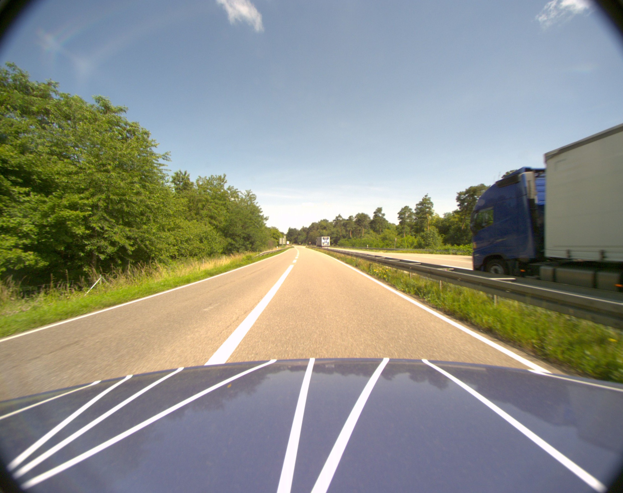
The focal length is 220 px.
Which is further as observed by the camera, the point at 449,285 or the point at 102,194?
the point at 102,194

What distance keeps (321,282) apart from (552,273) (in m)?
7.67

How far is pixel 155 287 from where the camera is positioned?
30.2 feet

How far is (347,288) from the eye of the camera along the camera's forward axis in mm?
9110

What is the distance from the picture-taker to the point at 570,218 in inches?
224

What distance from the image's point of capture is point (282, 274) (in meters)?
12.6

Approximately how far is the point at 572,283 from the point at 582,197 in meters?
2.17

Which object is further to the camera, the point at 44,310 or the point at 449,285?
the point at 44,310

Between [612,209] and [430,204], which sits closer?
[612,209]

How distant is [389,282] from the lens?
887cm

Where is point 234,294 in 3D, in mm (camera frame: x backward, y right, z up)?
(-7792, -2783, -1622)

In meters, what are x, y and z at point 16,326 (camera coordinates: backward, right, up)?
(-4.83, -6.54, -1.70)

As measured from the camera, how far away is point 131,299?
7109mm

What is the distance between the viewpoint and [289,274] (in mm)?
12771

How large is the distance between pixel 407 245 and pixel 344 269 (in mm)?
26084

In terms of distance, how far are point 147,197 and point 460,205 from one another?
66005mm

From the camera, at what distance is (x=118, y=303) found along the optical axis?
658 centimetres

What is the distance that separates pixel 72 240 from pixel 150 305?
7.42 metres

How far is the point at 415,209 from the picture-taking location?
70981 millimetres

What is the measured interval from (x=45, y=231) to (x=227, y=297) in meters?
7.10

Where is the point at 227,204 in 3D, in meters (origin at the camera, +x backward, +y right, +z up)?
(-42.69, -16.54, 8.63)

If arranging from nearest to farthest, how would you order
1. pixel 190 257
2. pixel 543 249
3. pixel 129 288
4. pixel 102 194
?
pixel 543 249
pixel 129 288
pixel 102 194
pixel 190 257

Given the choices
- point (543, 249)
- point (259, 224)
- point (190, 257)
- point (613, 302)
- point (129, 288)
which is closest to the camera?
point (613, 302)
